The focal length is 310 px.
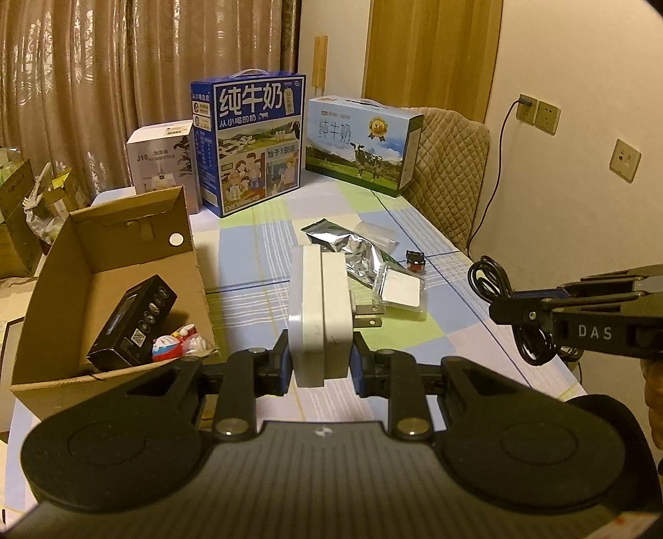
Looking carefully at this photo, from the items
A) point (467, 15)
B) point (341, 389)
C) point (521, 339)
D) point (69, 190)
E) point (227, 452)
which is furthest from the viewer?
point (69, 190)

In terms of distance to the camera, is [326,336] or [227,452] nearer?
[227,452]

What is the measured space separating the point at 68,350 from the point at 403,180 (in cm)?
76.4

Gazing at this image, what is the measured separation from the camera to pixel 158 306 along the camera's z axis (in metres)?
0.343

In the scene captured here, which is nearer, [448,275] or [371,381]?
[371,381]

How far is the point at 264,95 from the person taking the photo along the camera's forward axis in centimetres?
53.6

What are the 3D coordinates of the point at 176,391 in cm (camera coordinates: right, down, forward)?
(-4.0, 3.5, 7.2)

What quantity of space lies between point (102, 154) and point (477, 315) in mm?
1805

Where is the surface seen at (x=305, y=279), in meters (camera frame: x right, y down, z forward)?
(-0.008, 0.008, 0.136)

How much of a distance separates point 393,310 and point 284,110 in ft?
1.484

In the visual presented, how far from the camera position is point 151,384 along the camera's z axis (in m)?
0.077

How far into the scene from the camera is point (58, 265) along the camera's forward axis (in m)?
0.313

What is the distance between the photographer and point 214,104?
473 millimetres

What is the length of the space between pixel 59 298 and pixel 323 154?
0.685 m

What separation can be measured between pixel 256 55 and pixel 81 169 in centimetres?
114.9

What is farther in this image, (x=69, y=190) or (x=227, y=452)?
(x=69, y=190)

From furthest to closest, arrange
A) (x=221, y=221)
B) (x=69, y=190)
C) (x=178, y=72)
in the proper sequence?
(x=178, y=72) → (x=69, y=190) → (x=221, y=221)

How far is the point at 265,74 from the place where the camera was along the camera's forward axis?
0.556 metres

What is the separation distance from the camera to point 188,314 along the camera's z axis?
0.409 metres

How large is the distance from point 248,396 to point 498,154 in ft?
3.759

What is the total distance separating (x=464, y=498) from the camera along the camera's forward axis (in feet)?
0.122

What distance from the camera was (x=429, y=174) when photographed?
925 millimetres

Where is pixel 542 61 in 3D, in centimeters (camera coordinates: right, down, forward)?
(67.9, -62.5, 62.7)
